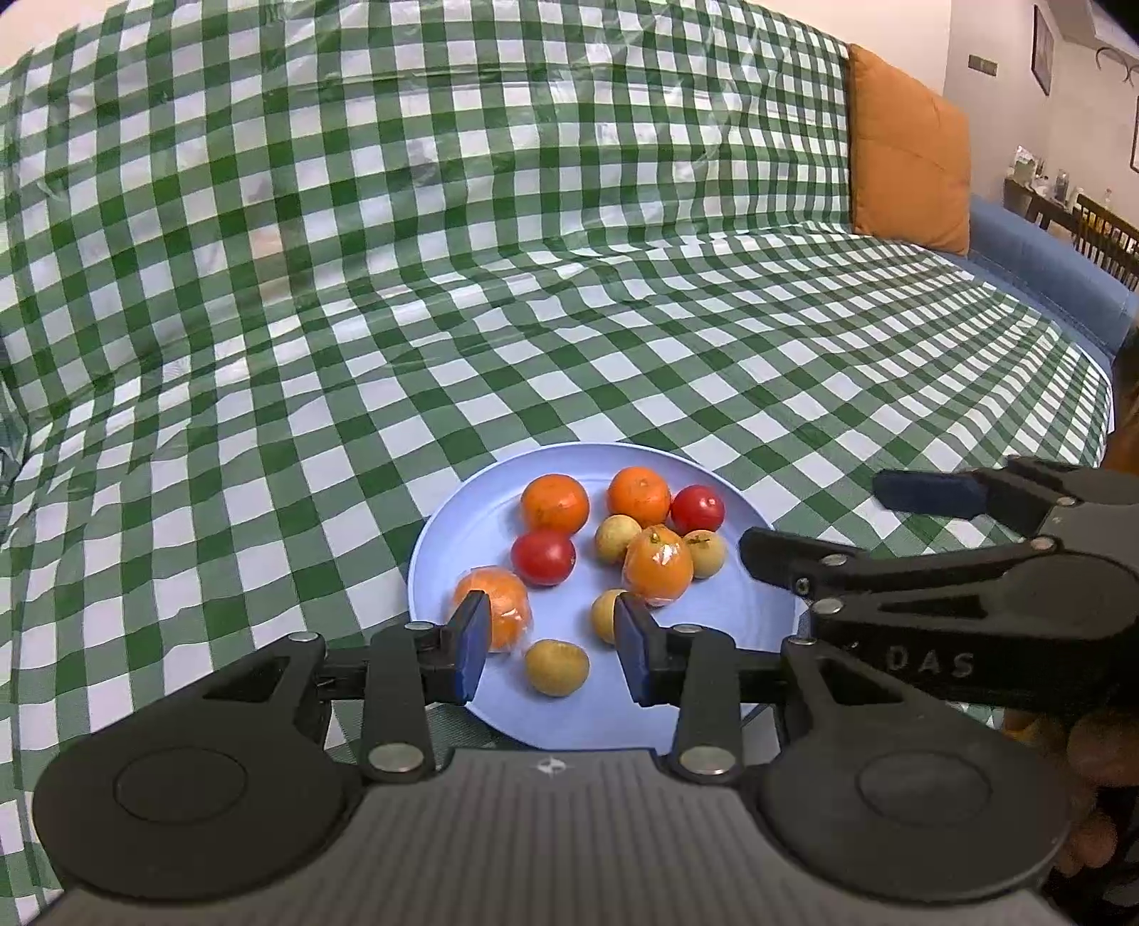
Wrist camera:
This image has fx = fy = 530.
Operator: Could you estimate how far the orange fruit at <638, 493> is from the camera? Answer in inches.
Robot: Depth: 11.7in.
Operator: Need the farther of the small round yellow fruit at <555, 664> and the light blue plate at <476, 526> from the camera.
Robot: The light blue plate, it's more distant.
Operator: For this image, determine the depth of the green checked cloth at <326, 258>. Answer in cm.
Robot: Roughly 49.1cm from the viewpoint.
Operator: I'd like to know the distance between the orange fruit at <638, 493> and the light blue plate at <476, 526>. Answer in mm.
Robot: approx 94mm
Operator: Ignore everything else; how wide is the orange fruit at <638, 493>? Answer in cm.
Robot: Close to 3.6cm.
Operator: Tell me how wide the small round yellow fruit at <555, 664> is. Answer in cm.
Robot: About 2.8cm.
